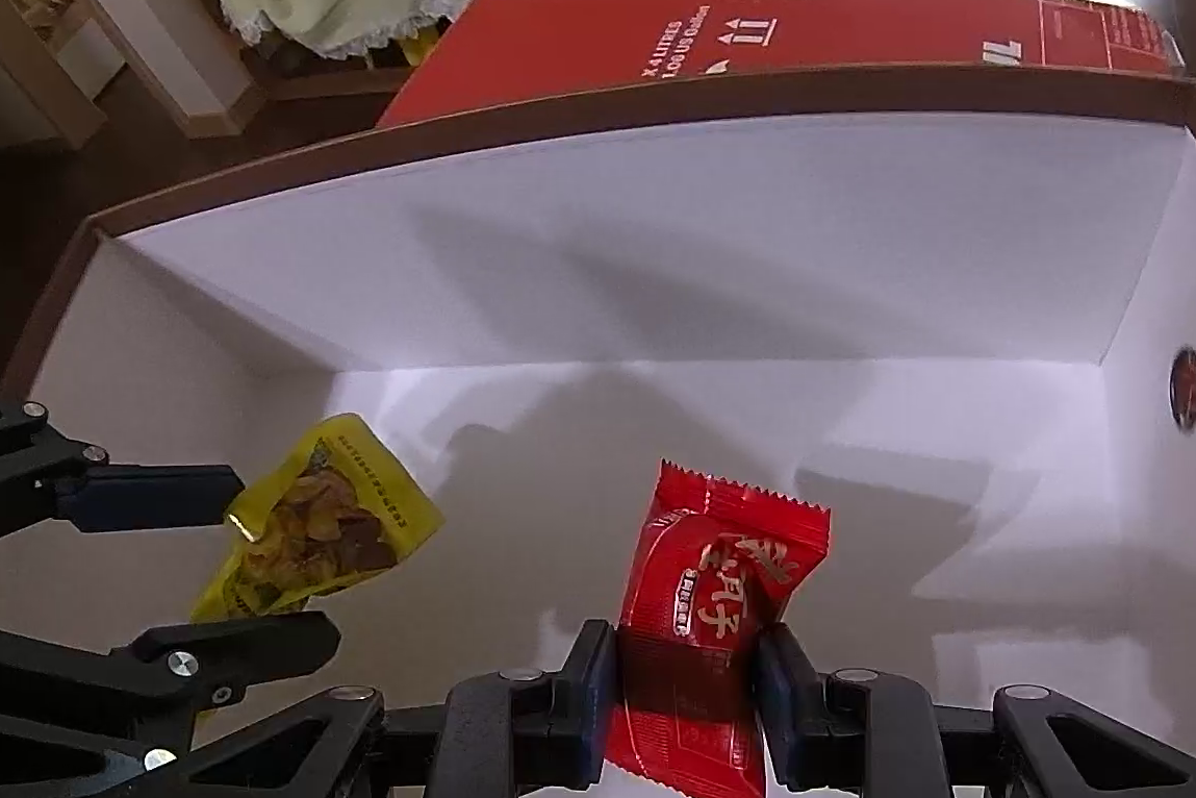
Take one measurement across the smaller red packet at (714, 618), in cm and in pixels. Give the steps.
Physical span ≈ 5.4 cm
Endpoints: (675, 791), (744, 486)
Span in pixels = √((744 − 675)² + (791 − 486)²) = 313 px
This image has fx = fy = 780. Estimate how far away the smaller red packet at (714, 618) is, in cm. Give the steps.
Depth = focal length × physical span / span in pixels = 780 × 5.4 / 313 = 13.5 cm
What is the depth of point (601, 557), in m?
0.233
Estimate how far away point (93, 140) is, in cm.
192.6
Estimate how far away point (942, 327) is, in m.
0.220
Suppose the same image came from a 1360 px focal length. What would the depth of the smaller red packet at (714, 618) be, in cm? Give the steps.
Depth = focal length × physical span / span in pixels = 1360 × 5.4 / 313 = 23.5 cm
